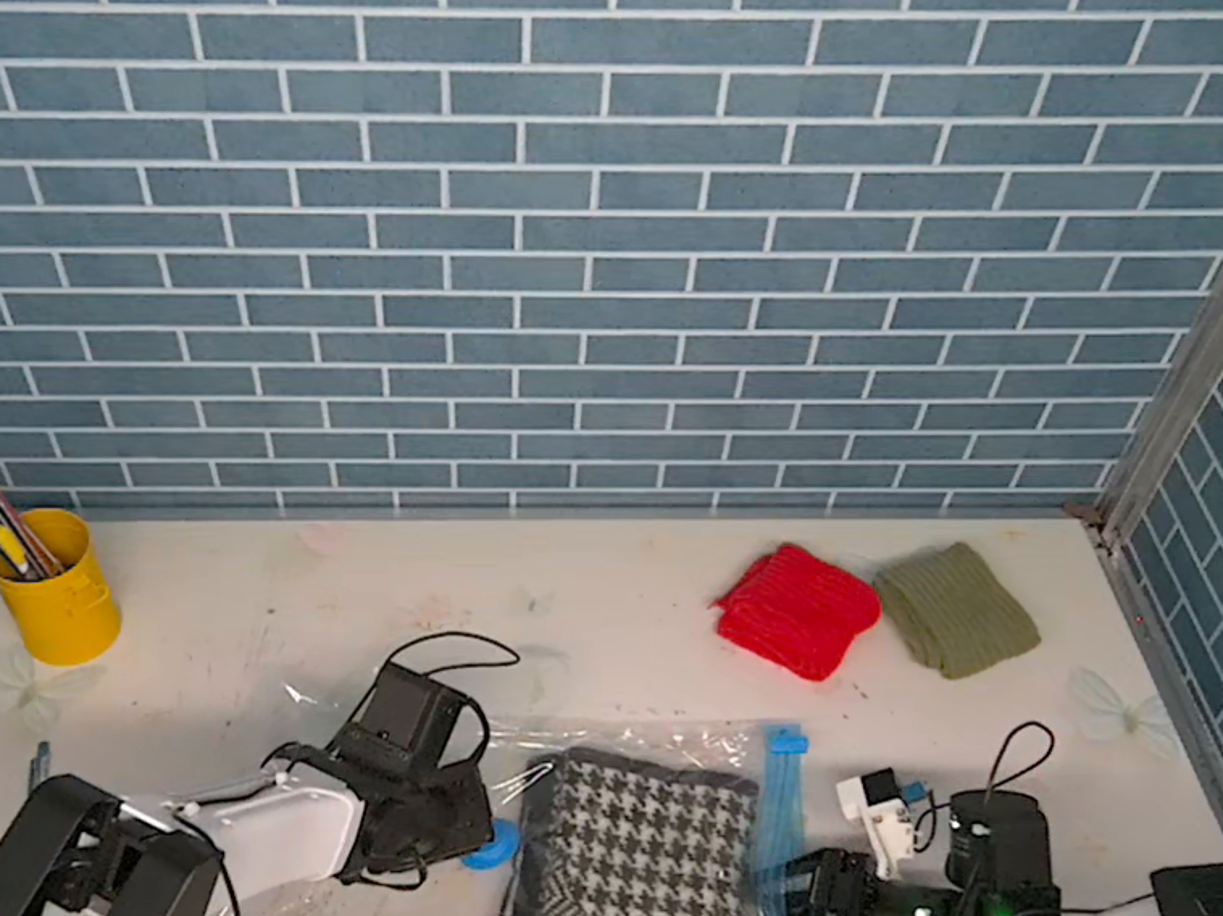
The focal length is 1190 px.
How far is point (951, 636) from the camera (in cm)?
107.8
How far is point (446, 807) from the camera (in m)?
0.870
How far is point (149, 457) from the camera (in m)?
1.218
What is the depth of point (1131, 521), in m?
1.250
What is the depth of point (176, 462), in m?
1.223
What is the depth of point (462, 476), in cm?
124.2
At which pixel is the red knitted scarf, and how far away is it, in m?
(799, 612), 1.101 m
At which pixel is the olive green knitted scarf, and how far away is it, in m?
(949, 605), 1.101 m
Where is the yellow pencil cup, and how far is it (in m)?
(70, 618), 1.055 m
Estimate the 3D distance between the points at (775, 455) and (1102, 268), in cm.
33.4
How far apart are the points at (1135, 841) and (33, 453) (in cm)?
109.1
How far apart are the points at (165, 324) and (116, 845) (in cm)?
67.1
